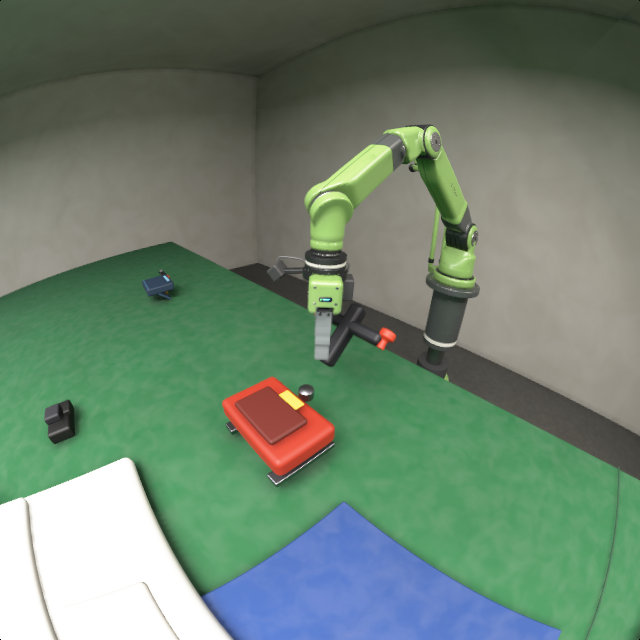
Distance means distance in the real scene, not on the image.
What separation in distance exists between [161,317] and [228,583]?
959 mm

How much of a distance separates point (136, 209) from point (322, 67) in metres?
2.732

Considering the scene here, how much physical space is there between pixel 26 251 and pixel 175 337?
314.0cm

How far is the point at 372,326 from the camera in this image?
2.428 meters

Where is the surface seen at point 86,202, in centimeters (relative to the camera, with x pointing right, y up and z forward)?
(-271.1, 136.4, 212.6)

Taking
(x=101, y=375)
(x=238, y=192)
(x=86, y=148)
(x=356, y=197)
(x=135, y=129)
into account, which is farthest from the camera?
(x=238, y=192)

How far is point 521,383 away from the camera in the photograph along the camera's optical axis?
5.450 ft

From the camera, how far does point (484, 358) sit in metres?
1.973

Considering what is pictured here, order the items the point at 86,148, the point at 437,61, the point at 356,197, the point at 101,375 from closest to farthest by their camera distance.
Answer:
1. the point at 356,197
2. the point at 101,375
3. the point at 437,61
4. the point at 86,148

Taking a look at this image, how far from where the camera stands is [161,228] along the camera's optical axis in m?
2.952

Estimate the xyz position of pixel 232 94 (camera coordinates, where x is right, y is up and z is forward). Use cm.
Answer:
(-121.7, 313.5, 273.5)

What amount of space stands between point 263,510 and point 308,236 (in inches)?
120.97

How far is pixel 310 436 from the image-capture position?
0.417m

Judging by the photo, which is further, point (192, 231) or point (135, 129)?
point (192, 231)

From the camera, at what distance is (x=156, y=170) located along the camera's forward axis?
2.591 meters

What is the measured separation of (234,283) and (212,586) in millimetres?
1230

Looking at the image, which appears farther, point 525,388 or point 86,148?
point 86,148

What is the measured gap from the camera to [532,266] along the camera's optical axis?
1490 mm

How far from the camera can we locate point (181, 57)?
5.919 ft

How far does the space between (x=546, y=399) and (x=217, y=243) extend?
4.158 meters

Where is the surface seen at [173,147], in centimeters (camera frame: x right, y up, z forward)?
(-184.4, 217.1, 260.1)

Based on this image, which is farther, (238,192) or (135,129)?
(238,192)

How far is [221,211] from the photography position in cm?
344.9
